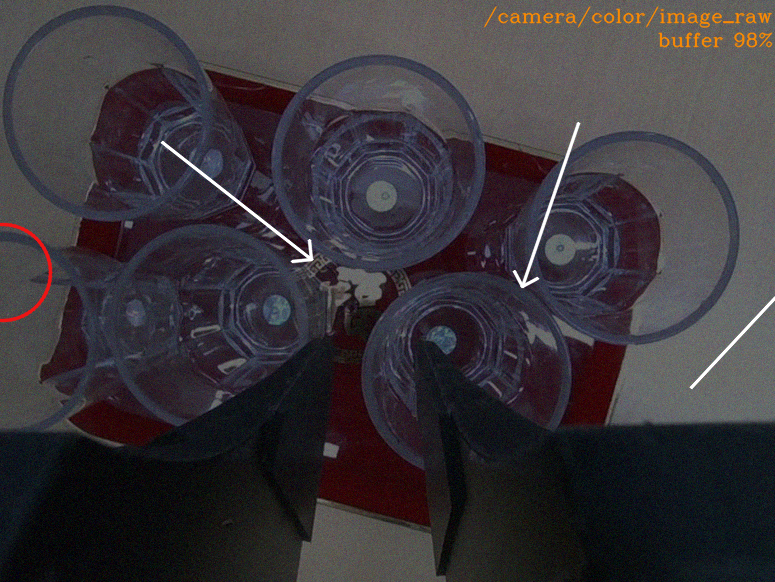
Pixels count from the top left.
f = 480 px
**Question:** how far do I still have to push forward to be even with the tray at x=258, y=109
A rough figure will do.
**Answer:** Ignoring sideways offset, the tray at x=258, y=109 is ahead of the fingertips along the approach axis by 12 cm.

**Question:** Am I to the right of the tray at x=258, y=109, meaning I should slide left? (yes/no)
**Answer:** yes

